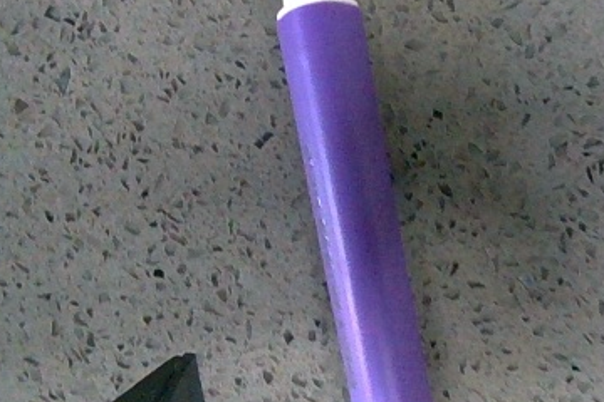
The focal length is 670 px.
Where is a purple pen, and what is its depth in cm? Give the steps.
Location: (321, 22)
Opposite edges: (335, 316), (414, 302)
Size in the image = √((414 - 335)² + (316 - 302)²) = 80 px
Physical size ≈ 1.5 cm
Distance from the camera = focal length · physical size / size in the image = 670 · 1.5 / 80 = 12.6 cm
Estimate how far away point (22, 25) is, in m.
0.133
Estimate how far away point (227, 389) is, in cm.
13.7
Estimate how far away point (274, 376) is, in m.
0.137
